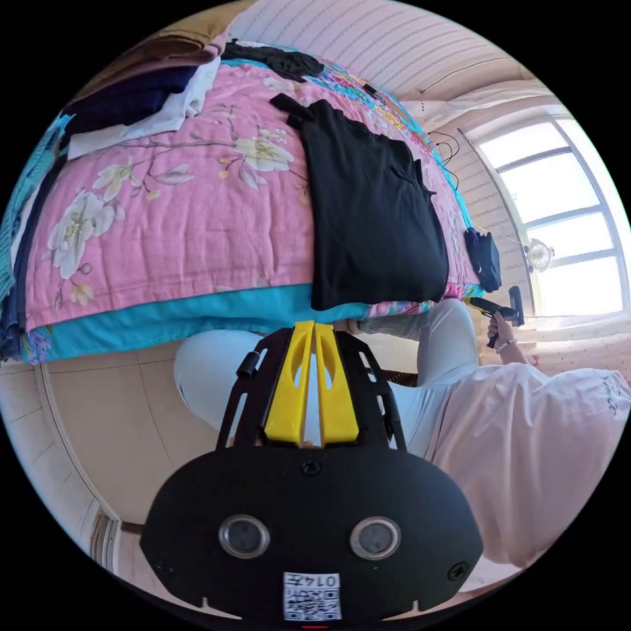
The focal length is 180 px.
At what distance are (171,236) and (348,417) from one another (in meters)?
0.26

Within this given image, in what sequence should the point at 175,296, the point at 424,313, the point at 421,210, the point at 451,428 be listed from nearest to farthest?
the point at 175,296
the point at 451,428
the point at 421,210
the point at 424,313

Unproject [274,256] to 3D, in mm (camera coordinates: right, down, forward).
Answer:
(-60, -91, 243)

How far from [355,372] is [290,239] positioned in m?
0.23

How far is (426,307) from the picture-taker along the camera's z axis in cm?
56.5

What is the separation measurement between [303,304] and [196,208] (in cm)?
21.3

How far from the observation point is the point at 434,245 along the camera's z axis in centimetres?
46.4

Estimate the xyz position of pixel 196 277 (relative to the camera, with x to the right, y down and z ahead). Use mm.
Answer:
(-151, -55, 198)

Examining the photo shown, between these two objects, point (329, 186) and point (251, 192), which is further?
point (329, 186)

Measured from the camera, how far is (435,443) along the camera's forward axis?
0.24 meters

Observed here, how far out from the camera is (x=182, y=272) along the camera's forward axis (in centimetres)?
18.5

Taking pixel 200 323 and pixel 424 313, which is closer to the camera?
pixel 200 323

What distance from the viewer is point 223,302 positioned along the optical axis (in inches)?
8.89

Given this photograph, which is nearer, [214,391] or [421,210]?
[214,391]

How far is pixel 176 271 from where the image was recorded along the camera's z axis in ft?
0.59

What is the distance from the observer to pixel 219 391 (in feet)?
0.64

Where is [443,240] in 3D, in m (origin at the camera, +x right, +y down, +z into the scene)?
(0.417, -0.272, 0.495)

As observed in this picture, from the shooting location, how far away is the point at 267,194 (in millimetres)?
233

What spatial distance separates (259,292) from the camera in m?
0.25

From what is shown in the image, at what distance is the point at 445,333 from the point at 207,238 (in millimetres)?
631

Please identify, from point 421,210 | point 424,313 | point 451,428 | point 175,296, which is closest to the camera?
point 175,296

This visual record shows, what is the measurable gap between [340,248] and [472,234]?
2.975 ft

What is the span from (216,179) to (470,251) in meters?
1.04
